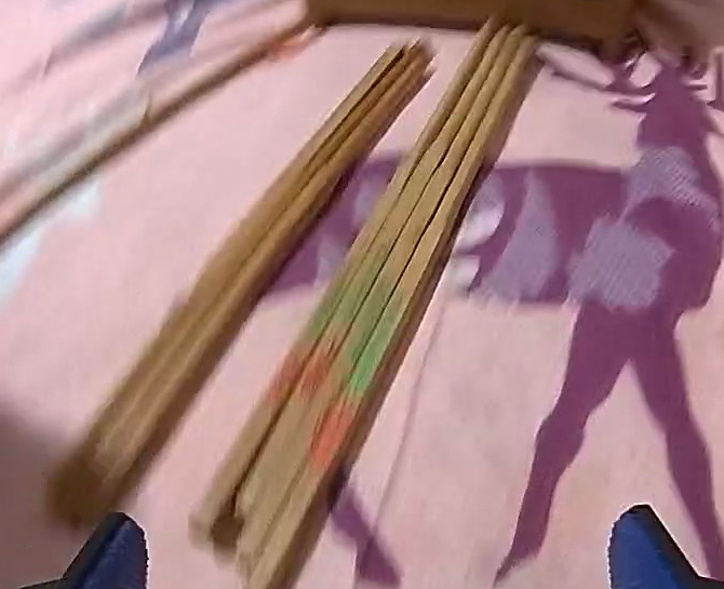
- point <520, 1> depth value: 0.234 meters
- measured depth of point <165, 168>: 0.236 meters
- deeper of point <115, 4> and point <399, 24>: point <115, 4>
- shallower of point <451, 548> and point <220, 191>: point <451, 548>
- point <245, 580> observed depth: 0.133 meters
